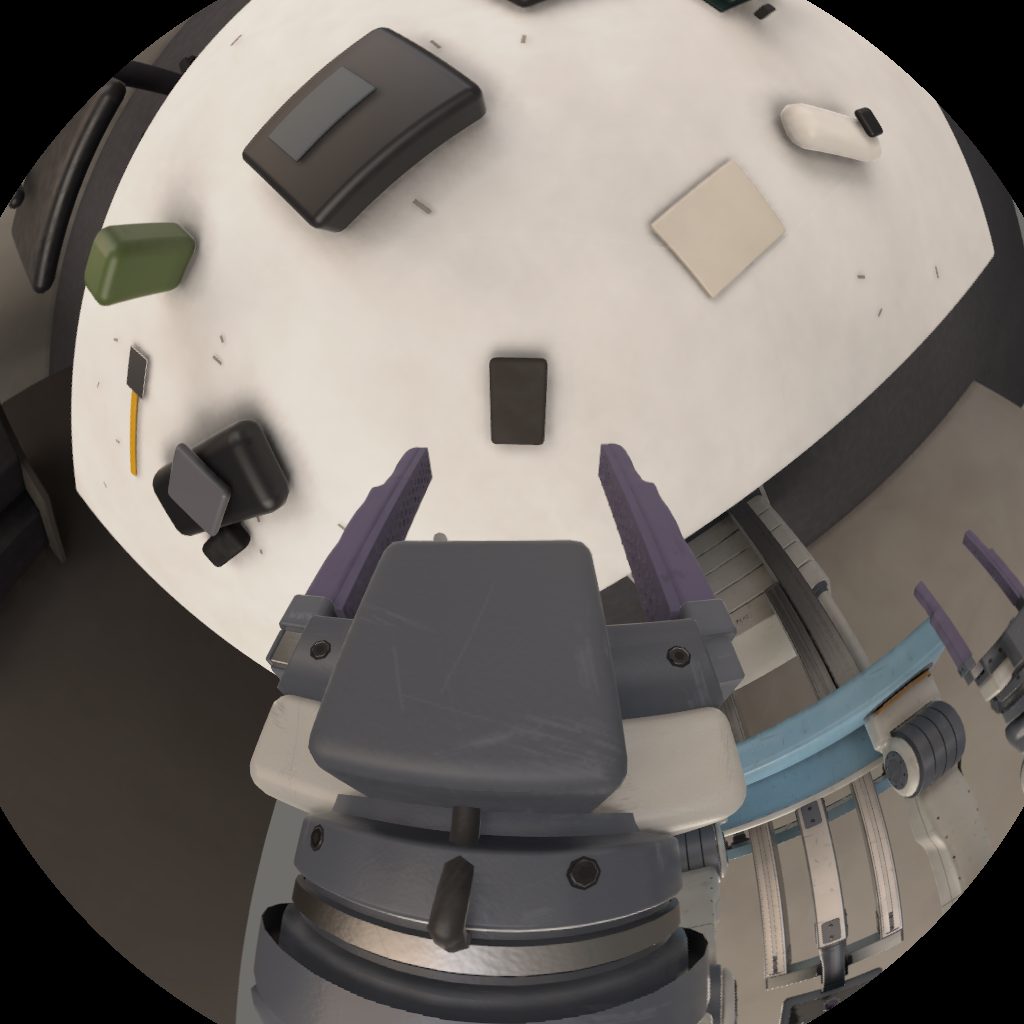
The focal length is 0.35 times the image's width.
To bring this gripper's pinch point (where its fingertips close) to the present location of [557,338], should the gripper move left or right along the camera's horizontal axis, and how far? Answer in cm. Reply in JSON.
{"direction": "right", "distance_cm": 4.0}

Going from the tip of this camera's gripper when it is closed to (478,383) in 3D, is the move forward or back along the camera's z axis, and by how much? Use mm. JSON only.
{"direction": "forward", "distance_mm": 153}

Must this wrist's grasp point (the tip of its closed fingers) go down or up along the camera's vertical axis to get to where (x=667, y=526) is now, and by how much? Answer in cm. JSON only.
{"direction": "down", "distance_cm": 2.9}

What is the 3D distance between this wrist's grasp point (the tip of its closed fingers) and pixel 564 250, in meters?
0.220

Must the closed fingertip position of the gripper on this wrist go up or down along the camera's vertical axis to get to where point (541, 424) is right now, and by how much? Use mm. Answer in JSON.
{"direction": "up", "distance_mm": 57}

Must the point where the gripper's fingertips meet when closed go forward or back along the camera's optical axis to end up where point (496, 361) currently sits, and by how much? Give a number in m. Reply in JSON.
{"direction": "forward", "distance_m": 0.126}

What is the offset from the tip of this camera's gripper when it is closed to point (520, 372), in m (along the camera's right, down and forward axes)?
(0.007, -0.098, 0.131)

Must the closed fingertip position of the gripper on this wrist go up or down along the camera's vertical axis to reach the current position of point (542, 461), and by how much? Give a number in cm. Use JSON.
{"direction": "up", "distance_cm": 2.7}

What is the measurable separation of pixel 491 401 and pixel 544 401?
4.9 centimetres

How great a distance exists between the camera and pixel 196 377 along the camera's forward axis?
30.2 centimetres

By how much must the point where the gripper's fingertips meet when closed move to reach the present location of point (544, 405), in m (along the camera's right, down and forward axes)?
(0.029, -0.073, 0.149)

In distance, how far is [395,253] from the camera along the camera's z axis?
248 millimetres

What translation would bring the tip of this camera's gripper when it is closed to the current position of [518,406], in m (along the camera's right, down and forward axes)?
(0.005, -0.072, 0.149)

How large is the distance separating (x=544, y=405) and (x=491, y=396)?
0.049 m

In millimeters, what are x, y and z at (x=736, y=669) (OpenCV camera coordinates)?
(49, 34, 61)

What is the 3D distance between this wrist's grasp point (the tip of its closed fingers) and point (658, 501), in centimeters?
7.4

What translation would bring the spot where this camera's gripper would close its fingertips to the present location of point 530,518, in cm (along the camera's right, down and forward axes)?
(2.0, 3.2, 23.7)

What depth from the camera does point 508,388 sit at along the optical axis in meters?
0.307

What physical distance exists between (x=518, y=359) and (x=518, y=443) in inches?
3.22

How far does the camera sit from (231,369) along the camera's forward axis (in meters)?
0.301
